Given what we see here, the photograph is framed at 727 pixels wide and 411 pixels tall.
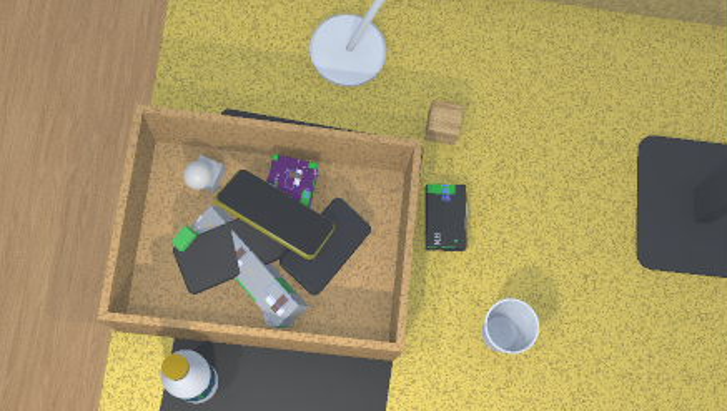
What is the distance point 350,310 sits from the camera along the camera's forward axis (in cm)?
129.2

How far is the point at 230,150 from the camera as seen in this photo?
1.346 m

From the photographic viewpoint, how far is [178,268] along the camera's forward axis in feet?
4.236

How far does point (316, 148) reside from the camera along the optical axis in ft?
4.255

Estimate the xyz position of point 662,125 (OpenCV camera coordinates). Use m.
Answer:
(0.485, -0.129, 1.413)

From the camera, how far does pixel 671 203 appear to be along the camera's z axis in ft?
4.485

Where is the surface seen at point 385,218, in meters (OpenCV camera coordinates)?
(0.033, 0.020, 1.334)

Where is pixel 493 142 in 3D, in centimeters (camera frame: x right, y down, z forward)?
(20.4, -9.9, 138.4)

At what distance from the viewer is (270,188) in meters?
1.248

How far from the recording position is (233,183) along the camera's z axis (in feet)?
4.049

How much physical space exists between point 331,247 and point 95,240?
1.174m

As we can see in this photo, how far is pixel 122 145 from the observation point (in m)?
2.310

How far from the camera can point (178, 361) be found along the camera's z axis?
1032 millimetres
